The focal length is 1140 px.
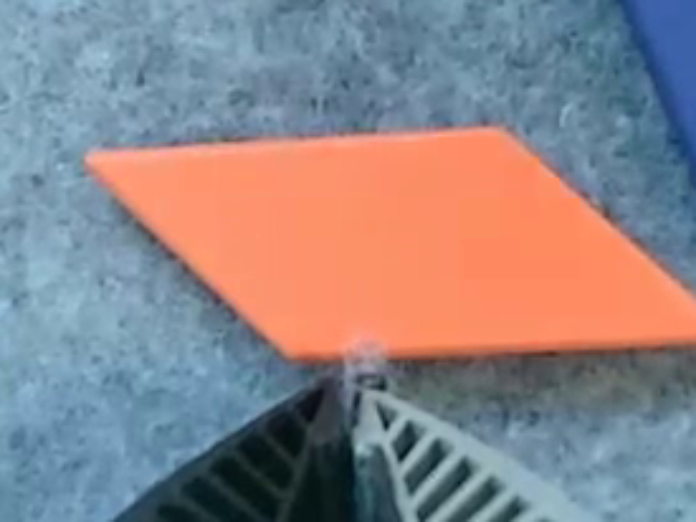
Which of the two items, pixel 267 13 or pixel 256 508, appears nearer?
pixel 256 508

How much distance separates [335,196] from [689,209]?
4.1 centimetres

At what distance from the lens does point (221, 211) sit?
0.13 m

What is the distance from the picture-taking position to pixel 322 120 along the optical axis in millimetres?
137

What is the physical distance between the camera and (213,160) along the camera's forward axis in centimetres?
13.0

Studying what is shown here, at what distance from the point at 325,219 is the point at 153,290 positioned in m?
0.03

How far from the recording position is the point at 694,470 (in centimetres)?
12.8

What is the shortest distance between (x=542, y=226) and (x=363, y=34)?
0.03 meters

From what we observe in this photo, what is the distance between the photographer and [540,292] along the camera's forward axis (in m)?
0.12

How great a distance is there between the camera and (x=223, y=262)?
12.9 centimetres

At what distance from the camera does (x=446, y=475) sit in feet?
0.34

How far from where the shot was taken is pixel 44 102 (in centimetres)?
14.3

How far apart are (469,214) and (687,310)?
0.084 ft

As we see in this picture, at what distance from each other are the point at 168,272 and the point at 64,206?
0.050 feet

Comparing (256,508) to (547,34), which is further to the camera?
(547,34)

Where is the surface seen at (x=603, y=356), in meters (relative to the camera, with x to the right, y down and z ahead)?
(0.029, 0.011, 0.130)

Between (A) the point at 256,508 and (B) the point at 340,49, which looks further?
(B) the point at 340,49

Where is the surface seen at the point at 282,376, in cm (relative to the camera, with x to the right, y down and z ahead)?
(-0.8, 1.4, 13.6)

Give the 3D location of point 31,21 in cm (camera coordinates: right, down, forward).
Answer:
(-3.9, -3.0, 14.4)

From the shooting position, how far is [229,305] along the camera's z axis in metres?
0.13
